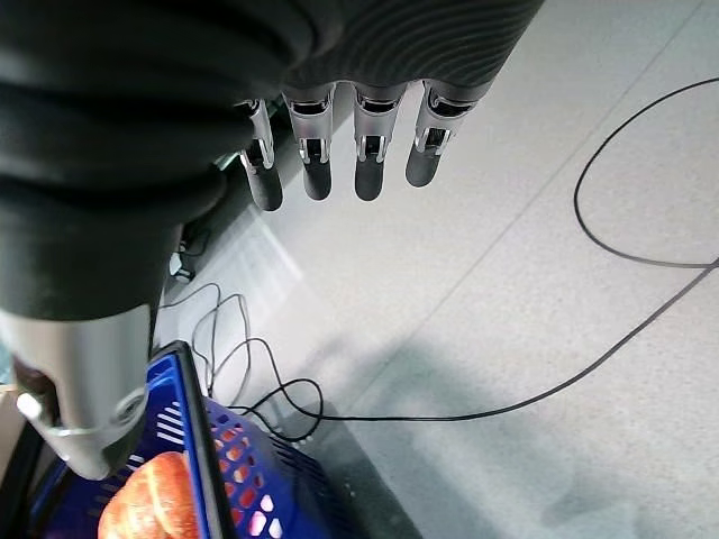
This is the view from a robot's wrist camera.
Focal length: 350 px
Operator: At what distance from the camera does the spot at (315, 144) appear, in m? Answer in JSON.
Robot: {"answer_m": 0.153}
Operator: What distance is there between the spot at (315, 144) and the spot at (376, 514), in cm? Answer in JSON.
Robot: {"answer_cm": 59.3}
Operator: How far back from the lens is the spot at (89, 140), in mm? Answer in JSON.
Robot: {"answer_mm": 46}
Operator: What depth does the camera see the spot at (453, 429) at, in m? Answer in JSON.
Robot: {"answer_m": 0.573}
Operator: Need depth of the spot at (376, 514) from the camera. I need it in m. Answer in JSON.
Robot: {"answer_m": 0.569}
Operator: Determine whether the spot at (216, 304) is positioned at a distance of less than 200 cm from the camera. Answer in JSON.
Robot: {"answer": true}
